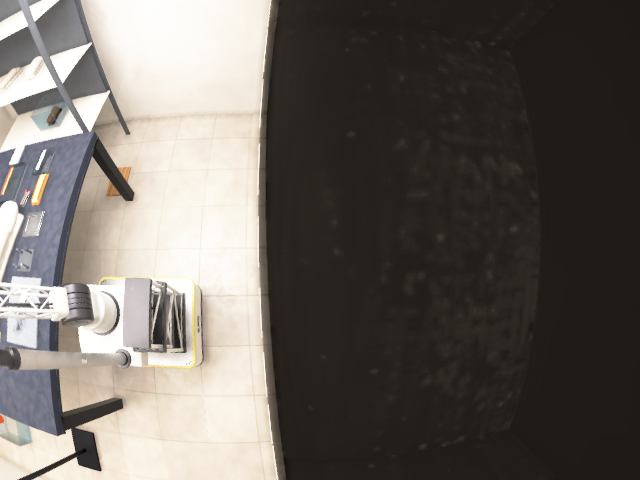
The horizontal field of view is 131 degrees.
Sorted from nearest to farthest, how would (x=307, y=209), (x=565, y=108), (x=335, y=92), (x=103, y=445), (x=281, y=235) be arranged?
(x=565, y=108) < (x=335, y=92) < (x=307, y=209) < (x=281, y=235) < (x=103, y=445)

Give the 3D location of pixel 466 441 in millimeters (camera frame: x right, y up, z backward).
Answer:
(48, -66, -66)

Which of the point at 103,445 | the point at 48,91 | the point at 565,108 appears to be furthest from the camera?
the point at 48,91

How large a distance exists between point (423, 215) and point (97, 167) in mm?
2701

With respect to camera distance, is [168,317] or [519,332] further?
[168,317]

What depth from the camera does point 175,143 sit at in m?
2.065

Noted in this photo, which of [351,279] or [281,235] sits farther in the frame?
[281,235]

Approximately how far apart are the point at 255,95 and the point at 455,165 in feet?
8.038

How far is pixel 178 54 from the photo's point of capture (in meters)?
1.579

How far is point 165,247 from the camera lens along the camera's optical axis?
1757 millimetres

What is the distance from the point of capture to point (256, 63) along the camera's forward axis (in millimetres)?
1814

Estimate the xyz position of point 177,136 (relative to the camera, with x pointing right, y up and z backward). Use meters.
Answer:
(-1.235, 0.897, -2.094)

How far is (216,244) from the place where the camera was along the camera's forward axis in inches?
72.69

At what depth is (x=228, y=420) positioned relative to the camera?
1.445 metres

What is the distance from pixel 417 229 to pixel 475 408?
69mm

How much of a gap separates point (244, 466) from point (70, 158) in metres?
2.153

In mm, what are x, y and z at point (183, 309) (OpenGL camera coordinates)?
(-749, -381, -1377)

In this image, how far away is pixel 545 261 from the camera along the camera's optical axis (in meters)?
0.048

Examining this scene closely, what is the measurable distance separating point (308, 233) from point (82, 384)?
7.024 feet

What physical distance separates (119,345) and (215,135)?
5.993ft

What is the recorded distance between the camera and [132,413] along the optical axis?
129.9 cm

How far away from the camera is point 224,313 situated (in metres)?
1.695

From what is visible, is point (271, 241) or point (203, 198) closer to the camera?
point (271, 241)
